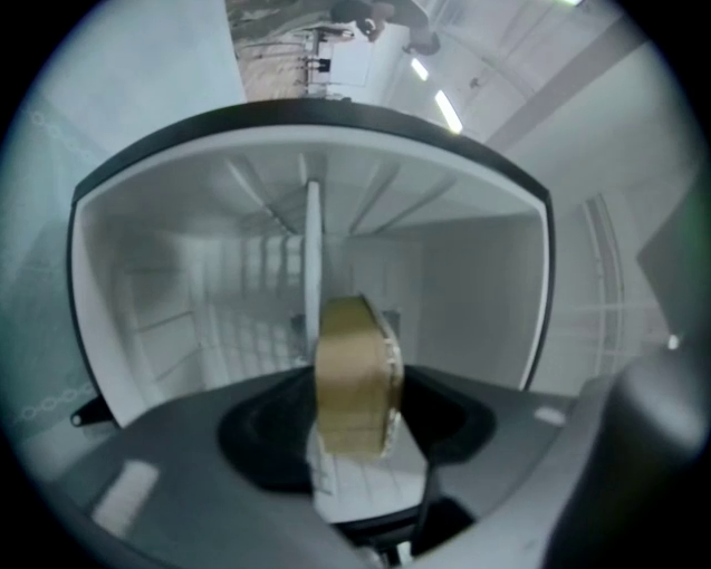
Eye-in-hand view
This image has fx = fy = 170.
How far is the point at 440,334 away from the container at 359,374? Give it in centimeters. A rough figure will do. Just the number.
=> 20
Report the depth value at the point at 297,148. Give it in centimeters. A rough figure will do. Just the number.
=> 6
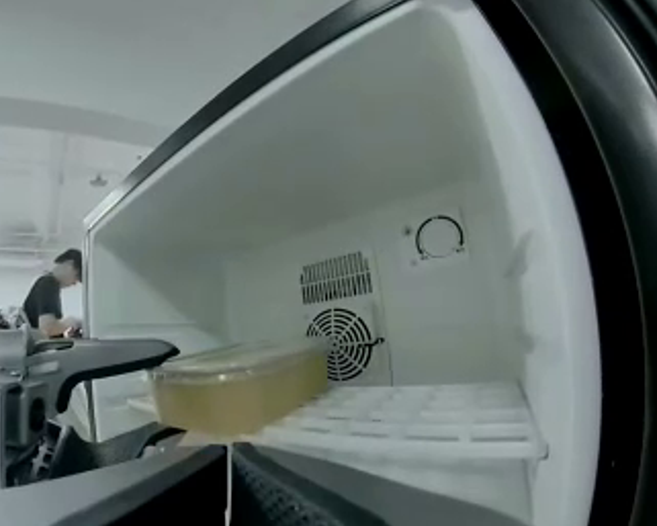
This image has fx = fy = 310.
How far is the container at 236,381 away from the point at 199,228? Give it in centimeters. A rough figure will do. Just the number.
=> 17
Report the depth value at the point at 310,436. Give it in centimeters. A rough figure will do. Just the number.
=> 16
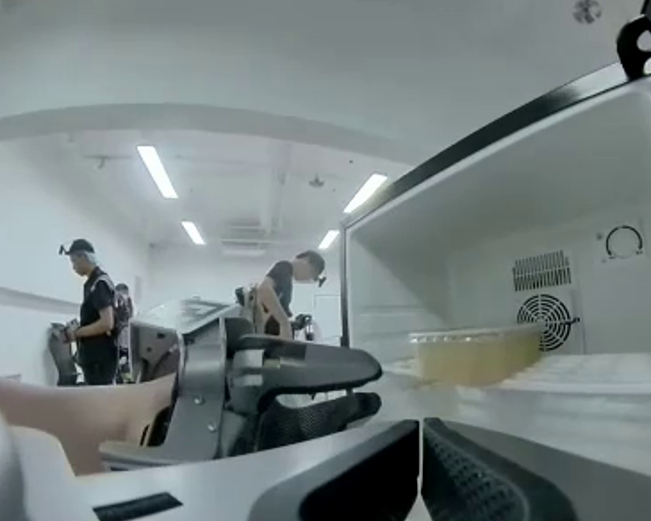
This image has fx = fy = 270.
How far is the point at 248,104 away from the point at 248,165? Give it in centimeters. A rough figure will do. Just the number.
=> 223
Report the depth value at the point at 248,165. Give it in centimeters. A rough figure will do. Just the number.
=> 346
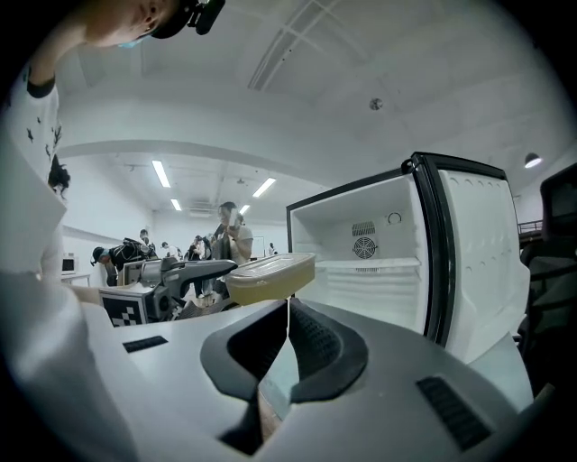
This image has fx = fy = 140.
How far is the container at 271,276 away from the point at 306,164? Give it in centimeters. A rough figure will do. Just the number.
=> 188
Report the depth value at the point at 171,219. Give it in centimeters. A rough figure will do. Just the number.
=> 408
